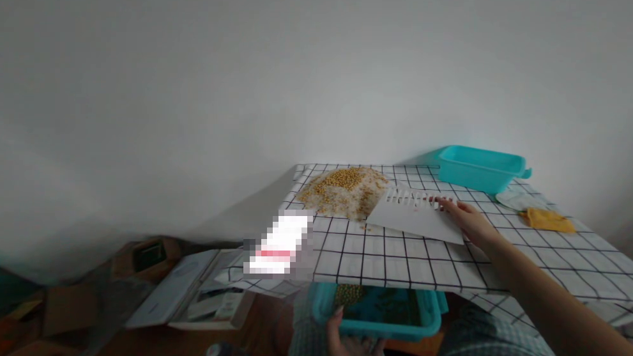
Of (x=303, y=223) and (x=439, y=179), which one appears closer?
(x=303, y=223)

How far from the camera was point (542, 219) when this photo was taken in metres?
0.356

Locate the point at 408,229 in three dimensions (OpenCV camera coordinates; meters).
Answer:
(0.185, 0.138, 0.398)

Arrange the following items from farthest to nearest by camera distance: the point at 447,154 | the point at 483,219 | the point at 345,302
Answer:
the point at 447,154 > the point at 345,302 > the point at 483,219

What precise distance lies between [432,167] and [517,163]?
0.219 metres

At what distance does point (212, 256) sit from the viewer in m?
1.142

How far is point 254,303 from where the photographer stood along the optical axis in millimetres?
1028

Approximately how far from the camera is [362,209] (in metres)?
0.464

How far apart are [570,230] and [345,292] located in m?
0.480

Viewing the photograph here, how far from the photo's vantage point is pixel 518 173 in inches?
15.30

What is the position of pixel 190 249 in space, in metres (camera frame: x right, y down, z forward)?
(-0.638, 0.485, 1.264)

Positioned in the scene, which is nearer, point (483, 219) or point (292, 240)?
point (483, 219)

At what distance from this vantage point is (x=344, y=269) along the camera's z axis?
0.352 m

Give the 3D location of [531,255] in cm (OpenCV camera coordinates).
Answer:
(37.4, 18.5, 31.2)

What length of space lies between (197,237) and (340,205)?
39.64 inches

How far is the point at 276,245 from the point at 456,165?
0.493 metres

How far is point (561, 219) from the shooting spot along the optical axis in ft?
1.140

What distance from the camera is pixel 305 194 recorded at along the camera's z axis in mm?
543

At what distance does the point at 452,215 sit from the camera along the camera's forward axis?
0.346m

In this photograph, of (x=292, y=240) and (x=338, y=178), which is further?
(x=338, y=178)

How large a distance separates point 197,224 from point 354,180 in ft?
3.208

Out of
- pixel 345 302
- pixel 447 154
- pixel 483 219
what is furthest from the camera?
pixel 447 154

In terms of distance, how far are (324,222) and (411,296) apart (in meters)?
0.251
